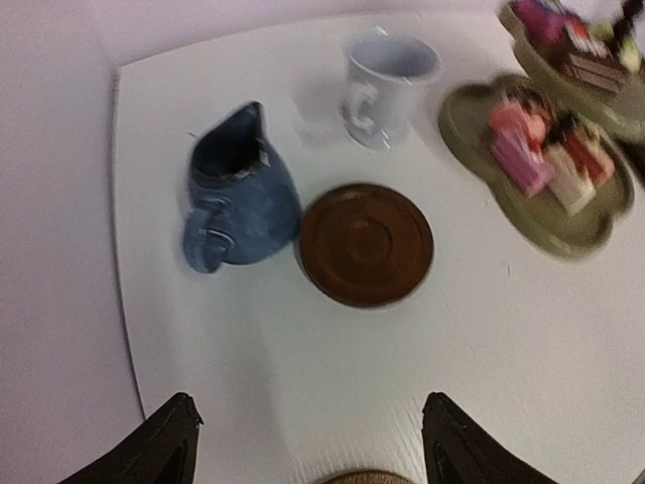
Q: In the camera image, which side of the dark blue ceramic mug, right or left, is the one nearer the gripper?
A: Right
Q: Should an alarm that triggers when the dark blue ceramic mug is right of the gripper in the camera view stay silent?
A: Yes
